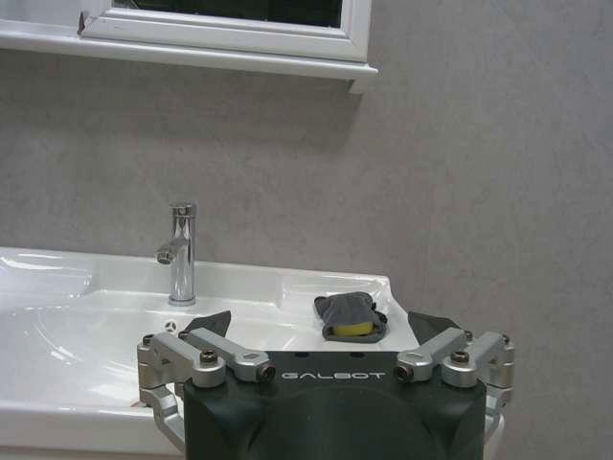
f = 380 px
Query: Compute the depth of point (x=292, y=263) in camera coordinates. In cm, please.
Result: Close to 77.9 cm.
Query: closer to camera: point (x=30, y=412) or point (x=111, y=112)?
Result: point (x=30, y=412)
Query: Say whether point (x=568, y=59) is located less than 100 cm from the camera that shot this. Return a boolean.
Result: True
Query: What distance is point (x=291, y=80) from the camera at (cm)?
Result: About 73.9 cm from the camera.
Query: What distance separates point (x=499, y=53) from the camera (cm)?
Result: 73.8 cm.
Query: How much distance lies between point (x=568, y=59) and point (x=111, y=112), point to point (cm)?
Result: Best guess: 91.7 cm.
